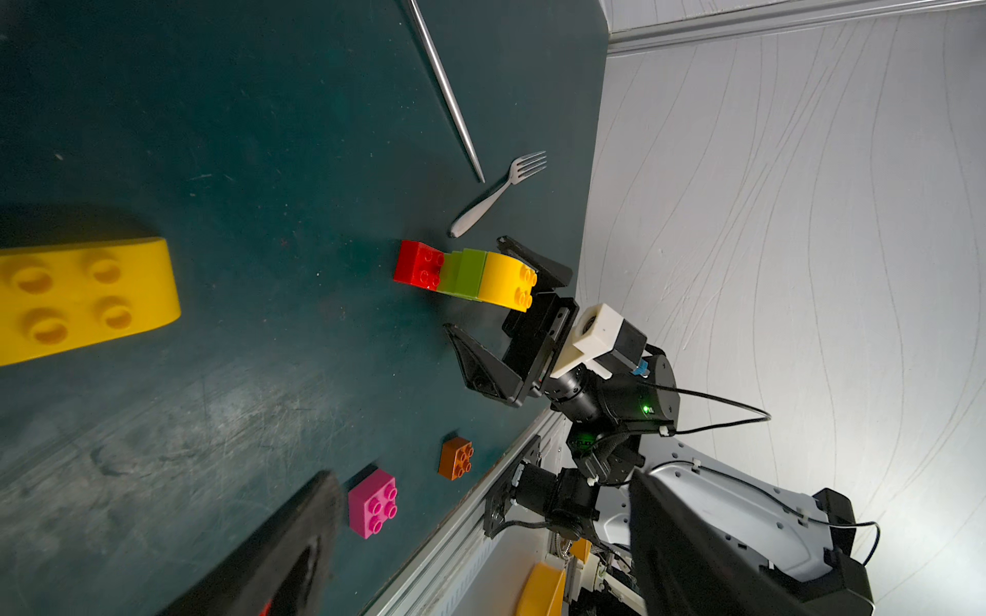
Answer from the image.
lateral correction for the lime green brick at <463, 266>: Left
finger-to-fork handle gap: 27.6 cm
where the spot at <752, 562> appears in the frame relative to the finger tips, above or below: Below
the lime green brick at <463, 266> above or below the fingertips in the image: Above
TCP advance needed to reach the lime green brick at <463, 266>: 16.6 cm
